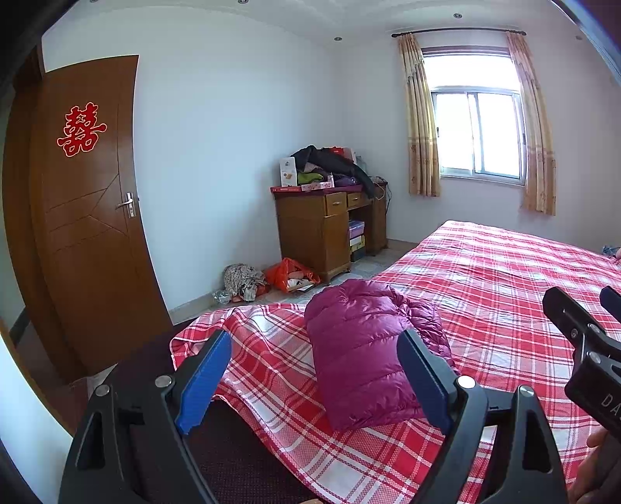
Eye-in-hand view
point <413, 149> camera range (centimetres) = 202.4
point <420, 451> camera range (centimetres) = 20.7
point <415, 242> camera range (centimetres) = 245.4
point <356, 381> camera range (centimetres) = 27.2
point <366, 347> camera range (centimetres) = 31.2
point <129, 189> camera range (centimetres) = 103.2
